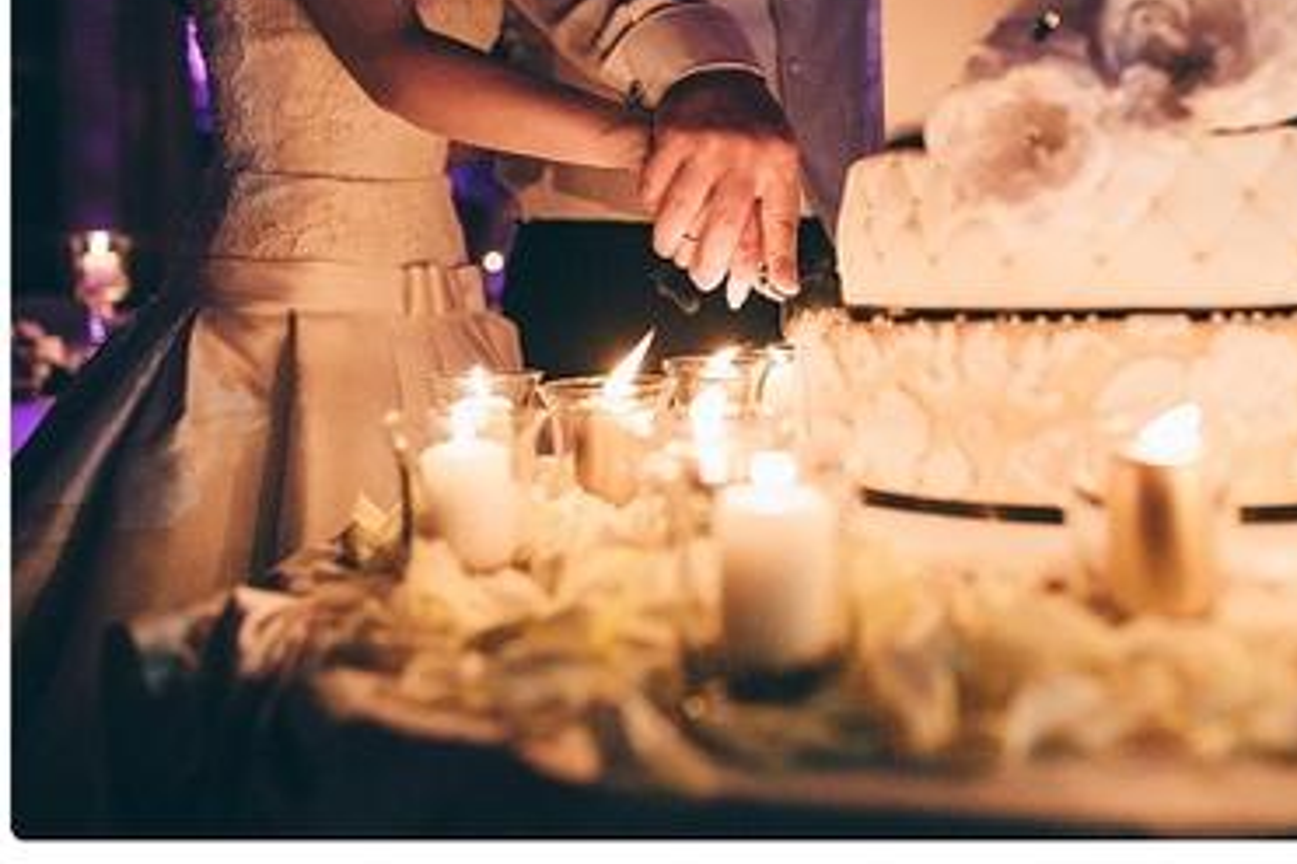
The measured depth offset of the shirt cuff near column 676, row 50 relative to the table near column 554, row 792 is 1.4 ft.
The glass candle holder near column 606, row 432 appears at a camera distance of 4.5 ft.
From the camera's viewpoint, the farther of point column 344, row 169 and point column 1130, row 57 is point column 344, row 169.
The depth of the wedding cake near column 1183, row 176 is 3.7 ft.
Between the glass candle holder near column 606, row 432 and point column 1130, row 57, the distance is 1.4 ft.
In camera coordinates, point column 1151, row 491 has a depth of 3.4 ft.
